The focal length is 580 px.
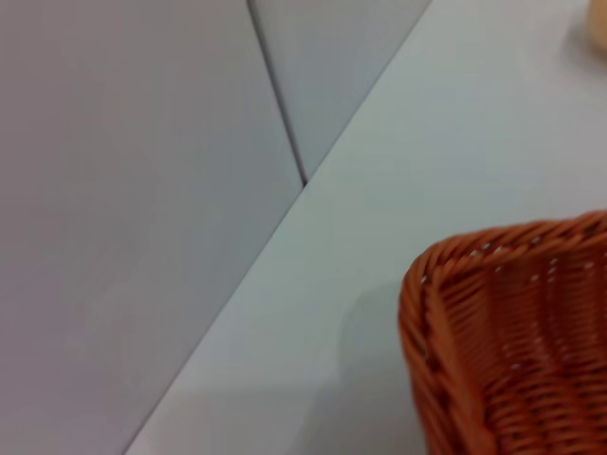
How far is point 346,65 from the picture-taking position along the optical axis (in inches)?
15.27

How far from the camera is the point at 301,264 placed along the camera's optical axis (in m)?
0.358

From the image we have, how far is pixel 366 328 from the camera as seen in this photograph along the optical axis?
12.97 inches

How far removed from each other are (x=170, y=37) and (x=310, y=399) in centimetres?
19.5

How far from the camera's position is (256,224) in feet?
1.153

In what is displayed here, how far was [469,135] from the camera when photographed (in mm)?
405

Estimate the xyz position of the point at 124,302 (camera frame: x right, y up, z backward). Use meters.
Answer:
(-0.080, -0.034, -0.270)

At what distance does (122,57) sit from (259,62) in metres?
0.099

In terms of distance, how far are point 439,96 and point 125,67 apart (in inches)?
10.52

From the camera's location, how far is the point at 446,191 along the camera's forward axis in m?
0.380

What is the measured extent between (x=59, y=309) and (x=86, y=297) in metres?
0.013

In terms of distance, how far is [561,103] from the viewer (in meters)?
0.411

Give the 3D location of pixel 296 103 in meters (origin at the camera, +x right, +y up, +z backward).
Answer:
(0.000, 0.075, -0.344)

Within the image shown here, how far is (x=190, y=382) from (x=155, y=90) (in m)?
0.173

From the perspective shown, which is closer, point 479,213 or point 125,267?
point 125,267

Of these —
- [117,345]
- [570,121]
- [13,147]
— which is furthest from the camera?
[570,121]

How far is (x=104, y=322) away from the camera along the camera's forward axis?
0.863 ft

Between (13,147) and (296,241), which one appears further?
(296,241)

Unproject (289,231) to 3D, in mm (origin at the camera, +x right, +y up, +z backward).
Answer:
(-5, -1, -373)

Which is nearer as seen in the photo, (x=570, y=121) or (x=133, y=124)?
(x=133, y=124)

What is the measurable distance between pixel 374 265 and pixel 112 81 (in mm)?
196

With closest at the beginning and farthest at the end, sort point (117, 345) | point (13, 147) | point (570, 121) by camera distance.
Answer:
1. point (13, 147)
2. point (117, 345)
3. point (570, 121)

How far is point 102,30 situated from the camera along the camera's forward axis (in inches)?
7.98
